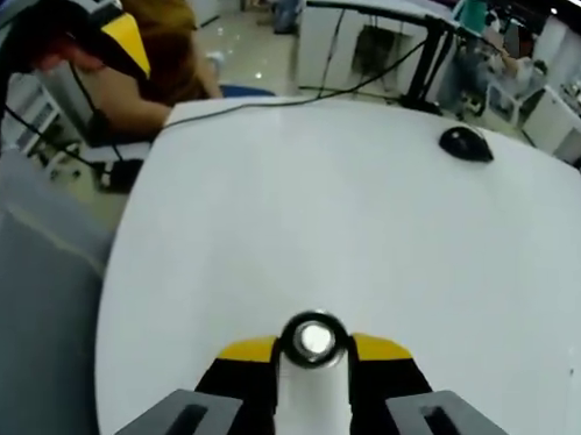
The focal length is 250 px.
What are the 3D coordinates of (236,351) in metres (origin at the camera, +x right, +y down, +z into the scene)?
(-0.021, 0.051, 0.082)

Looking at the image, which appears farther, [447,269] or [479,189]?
[479,189]

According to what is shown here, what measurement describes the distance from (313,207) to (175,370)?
196 millimetres

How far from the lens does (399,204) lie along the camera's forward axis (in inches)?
9.76

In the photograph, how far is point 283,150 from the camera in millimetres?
285

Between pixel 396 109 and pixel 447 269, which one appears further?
pixel 396 109

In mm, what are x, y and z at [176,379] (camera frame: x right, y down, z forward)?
(-94, 127, 150)

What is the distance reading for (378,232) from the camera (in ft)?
0.749

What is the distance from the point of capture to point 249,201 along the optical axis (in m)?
0.244

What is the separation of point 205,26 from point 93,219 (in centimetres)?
474.1

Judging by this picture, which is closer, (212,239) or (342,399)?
(342,399)

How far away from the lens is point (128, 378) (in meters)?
0.144

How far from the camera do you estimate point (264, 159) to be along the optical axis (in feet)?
0.907

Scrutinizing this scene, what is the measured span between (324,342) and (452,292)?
157mm

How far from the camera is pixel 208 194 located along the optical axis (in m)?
0.248

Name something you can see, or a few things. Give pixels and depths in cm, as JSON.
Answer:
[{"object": "large washer", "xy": [311, 341], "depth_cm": 11.8}]

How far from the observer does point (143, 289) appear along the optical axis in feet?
0.626

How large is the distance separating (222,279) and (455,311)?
216mm
